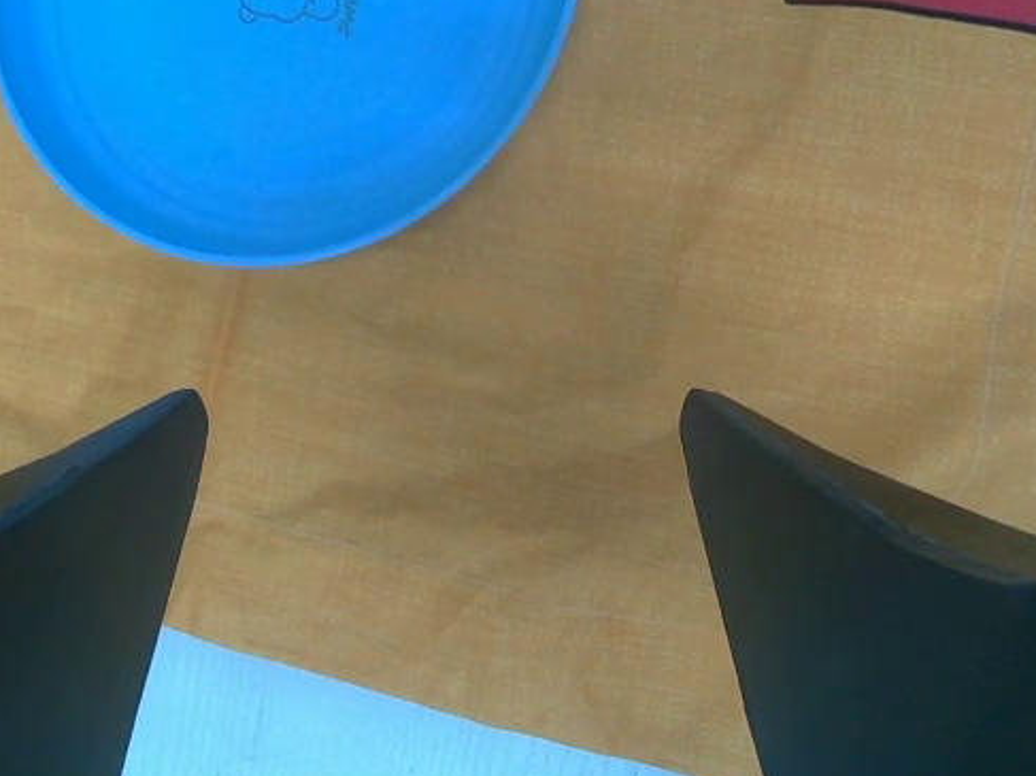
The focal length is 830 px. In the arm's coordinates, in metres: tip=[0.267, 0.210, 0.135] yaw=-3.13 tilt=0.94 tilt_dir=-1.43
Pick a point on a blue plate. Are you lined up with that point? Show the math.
Blue plate: at (277, 9)
Going straight down, the gripper lands at: (504, 376)
Offset right in the image ≈ -0.076 m
Offset up in the image ≈ 0.125 m
Image right, in the arm's axes = (cos(yaw), sin(yaw)) = (cos(-3.13), sin(-3.13)) = (-1.000, -0.012)
Image up, in the arm's axes = (-sin(yaw), cos(yaw)) = (0.012, -1.000)
Move = offset right × image right + offset up × image up = -0.076 × (-1.000, -0.012) + 0.125 × (0.012, -1.000) = (0.077, -0.124) m
Target = tip + move = (0.267, 0.210) + (0.077, -0.124) = (0.344, 0.086) m
Length of the move = √(0.077² + (-0.124)²) = 0.146 m
Lined up (within 0.02 m)? 0.146 ≥ 0.02, so no
